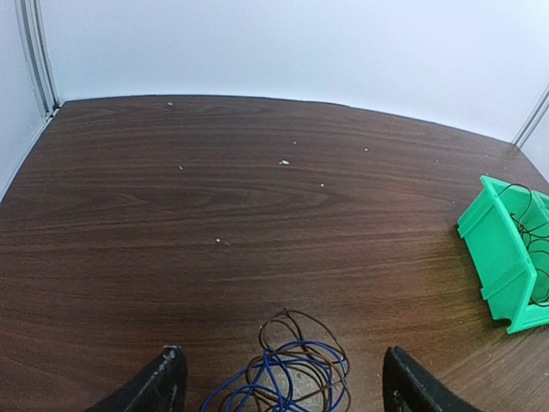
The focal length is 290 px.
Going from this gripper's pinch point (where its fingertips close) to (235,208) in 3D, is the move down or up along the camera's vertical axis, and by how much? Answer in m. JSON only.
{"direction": "up", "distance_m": 0.059}

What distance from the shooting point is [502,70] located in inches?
19.32

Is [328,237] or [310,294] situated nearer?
[310,294]

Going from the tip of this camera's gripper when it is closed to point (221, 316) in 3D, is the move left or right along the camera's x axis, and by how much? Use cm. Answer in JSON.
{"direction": "left", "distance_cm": 4.9}

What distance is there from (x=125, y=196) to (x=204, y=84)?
27.6 cm

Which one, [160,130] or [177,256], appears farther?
[160,130]

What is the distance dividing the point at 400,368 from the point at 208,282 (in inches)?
7.37

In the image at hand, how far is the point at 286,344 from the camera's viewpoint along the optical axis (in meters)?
0.211

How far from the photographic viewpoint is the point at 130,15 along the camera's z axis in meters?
0.334

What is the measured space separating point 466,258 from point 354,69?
0.376 m

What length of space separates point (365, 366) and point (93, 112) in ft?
1.595

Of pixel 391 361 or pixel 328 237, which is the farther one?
pixel 328 237

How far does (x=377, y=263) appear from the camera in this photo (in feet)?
0.921

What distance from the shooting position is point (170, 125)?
369 mm

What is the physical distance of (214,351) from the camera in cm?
19.9

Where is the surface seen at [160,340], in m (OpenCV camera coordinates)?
(-0.093, 0.097, 0.195)

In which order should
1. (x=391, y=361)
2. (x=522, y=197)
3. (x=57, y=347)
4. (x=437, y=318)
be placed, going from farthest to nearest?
(x=522, y=197), (x=437, y=318), (x=57, y=347), (x=391, y=361)

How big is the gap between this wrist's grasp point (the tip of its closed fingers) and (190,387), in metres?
0.129

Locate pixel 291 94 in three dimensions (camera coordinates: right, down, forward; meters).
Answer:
(0.017, -0.219, 0.498)

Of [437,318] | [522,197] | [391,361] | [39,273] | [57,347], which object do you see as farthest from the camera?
[522,197]

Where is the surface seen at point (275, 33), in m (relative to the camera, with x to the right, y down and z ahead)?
(-0.010, -0.295, 0.407)

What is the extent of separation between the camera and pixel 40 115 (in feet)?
1.211

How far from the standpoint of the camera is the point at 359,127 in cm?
45.5

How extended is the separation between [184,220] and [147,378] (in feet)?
0.711

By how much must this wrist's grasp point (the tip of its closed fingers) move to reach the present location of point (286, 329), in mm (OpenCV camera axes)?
(3, 40, 128)

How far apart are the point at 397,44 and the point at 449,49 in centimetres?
12.9

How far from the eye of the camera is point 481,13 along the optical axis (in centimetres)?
38.7
